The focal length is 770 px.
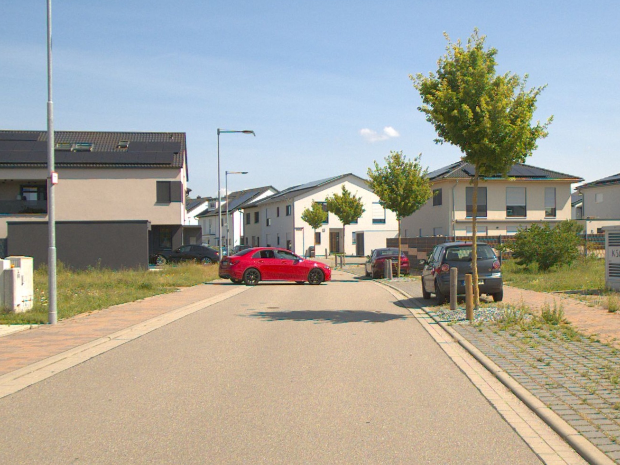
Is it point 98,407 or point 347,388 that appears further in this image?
point 347,388

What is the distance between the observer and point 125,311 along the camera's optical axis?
54.8ft

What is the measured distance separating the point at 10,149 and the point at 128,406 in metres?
49.9

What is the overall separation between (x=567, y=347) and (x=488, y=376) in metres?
2.31

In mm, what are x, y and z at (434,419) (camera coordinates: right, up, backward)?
(1096, -1567, -6652)

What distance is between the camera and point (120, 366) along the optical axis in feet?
31.4

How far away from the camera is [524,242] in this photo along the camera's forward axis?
3348 cm

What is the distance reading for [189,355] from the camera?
10.5 meters

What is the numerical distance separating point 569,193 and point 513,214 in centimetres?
439

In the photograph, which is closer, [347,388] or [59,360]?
[347,388]

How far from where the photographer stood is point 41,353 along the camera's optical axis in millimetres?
10476

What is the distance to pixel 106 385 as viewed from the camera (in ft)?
27.2

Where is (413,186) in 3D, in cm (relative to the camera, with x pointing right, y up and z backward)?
(459, 195, -3378)

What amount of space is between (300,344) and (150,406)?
4562 mm

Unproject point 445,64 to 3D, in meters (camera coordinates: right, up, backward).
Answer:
(2.84, 3.36, -15.94)

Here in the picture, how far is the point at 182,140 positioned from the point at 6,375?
48162 millimetres

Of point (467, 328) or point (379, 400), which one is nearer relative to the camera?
point (379, 400)

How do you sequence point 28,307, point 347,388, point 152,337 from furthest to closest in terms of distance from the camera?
point 28,307 → point 152,337 → point 347,388

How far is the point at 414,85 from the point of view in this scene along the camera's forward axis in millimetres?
16046

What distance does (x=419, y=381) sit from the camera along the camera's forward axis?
843cm

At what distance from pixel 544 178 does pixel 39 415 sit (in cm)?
5290

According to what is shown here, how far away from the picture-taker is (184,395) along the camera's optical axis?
7.71 meters

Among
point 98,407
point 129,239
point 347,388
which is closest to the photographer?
point 98,407
